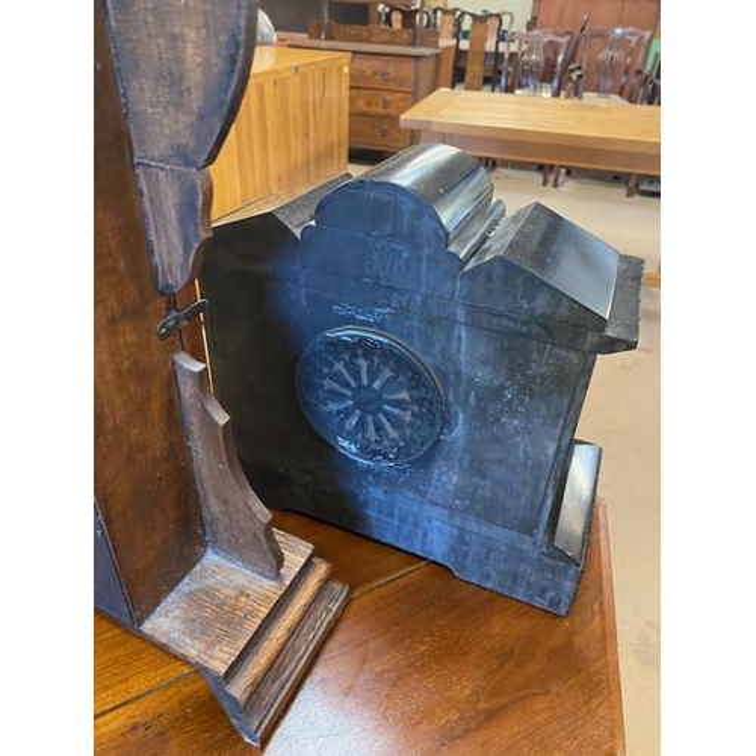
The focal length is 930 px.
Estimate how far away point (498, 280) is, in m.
0.689
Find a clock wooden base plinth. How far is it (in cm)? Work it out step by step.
Location: (250, 629)
Endpoints: (198, 670), (330, 567)
Apparent span = √((330 - 198)² + (670 - 567)²) = 167 px
Real span ≈ 12.9 cm
Depth = focal length × real span / apparent span = 930 × 12.9 / 167 = 71.8 cm
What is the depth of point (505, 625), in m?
0.762
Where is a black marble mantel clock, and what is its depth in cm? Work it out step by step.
Location: (422, 363)
Endpoints: (277, 209), (585, 545)
Apparent span = √((585 - 277)² + (545 - 209)²) = 456 px
Real span ≈ 36.1 cm
Depth = focal length × real span / apparent span = 930 × 36.1 / 456 = 73.6 cm
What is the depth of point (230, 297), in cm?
76.0
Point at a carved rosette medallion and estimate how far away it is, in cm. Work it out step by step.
Location: (369, 396)
Endpoints: (306, 351), (434, 442)
Apparent span = √((434 - 306)² + (442 - 351)²) = 157 px
Real span ≈ 12.7 cm
Depth = focal length × real span / apparent span = 930 × 12.7 / 157 = 75.2 cm
